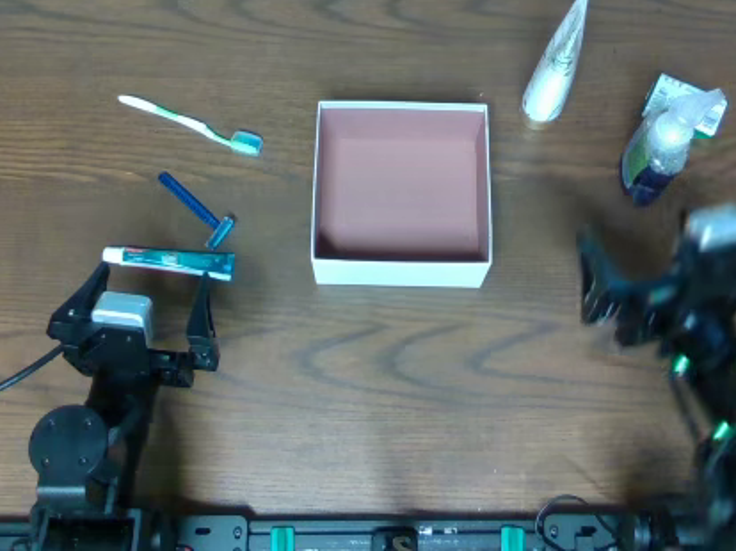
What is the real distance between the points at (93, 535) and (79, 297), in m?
0.201
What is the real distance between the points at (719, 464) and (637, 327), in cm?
12.2
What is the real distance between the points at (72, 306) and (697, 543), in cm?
56.8
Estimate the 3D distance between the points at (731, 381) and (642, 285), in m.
0.099
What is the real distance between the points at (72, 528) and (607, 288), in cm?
46.0
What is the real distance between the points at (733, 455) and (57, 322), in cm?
54.3
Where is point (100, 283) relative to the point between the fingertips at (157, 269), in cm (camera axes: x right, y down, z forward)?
-5.2, 1.3, -0.3
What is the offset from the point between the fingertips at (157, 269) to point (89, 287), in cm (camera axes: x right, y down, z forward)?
-5.3, 1.4, -3.2
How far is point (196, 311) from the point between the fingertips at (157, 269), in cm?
7.1
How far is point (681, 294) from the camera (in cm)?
62.9
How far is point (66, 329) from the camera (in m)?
0.700
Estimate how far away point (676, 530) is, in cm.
68.6
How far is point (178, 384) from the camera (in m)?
0.736
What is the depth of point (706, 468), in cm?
56.6
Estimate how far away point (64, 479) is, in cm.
58.1
